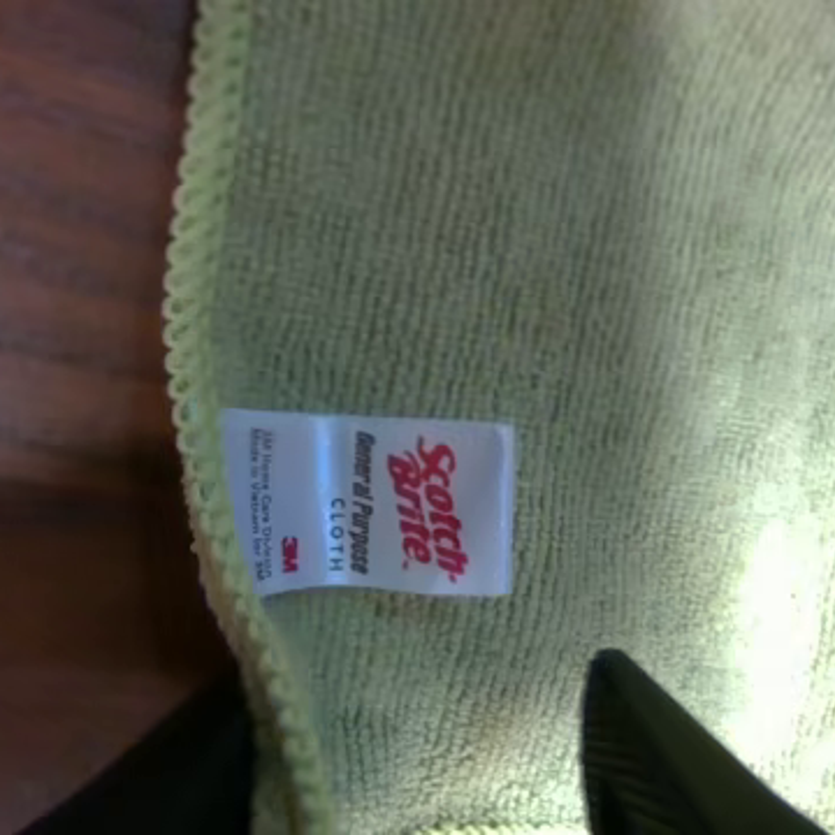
(1) So the gripper opens to 0.4 in. Is the white tag near x=369, y=497 narrow enough for it?
Solution: No.
(2) Given the green cloth near x=736, y=240, is the white tag near x=369, y=497 down or up from it in the picture?
Solution: Down.
(3) With the white tag near x=369, y=497 as the goal, is the required motion of the green cloth near x=736, y=240 to the left or to the right in the image?
Solution: Left.
